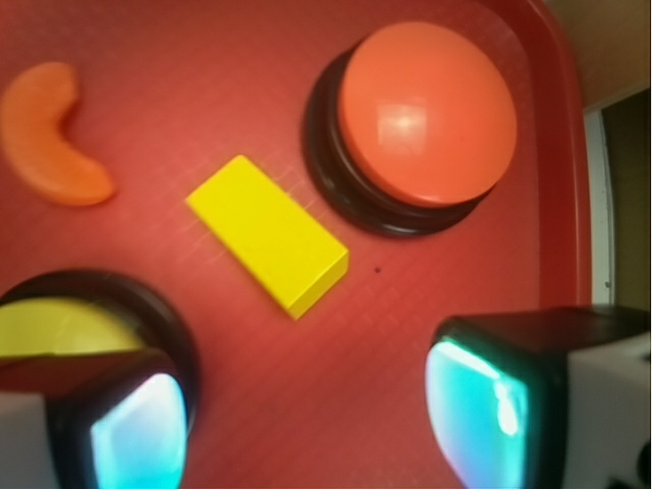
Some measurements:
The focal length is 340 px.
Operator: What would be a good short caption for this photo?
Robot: Gripper above colorful objects
Operator: distance from the point at <395, 288> to the tray @ <429, 305>? No need to be exact.
Robot: 2 centimetres
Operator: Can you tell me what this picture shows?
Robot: A gripper with two glowing blue-green fingertips is held over a red tray containing a yellow block, a curved orange piece, and two round domed objects with black bases, one orange-red and one yellow.
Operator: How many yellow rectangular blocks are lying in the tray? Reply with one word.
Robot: One
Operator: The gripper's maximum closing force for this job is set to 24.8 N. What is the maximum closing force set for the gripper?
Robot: The maximum closing force is set to 24.8 N.
Operator: How far is the point at <616, 256> from where the picture was taken? No need to be exact.
Robot: 18 centimetres
